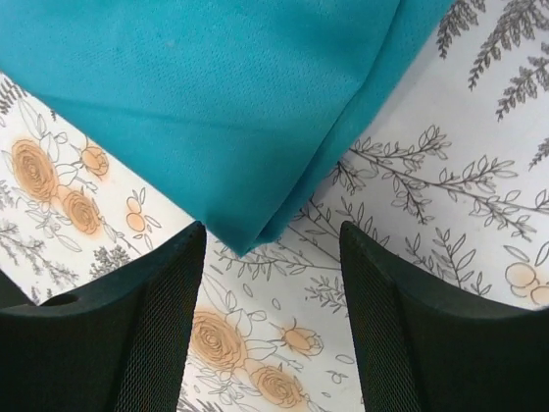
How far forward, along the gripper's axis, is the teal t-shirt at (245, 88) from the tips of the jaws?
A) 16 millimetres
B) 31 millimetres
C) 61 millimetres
B
